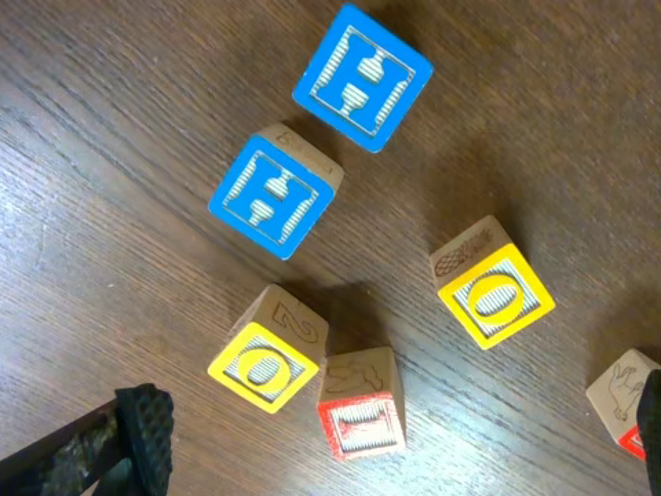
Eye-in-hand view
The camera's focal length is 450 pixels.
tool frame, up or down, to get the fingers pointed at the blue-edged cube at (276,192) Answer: up
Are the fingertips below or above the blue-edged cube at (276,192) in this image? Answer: below
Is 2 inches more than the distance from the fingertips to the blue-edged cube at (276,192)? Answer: no
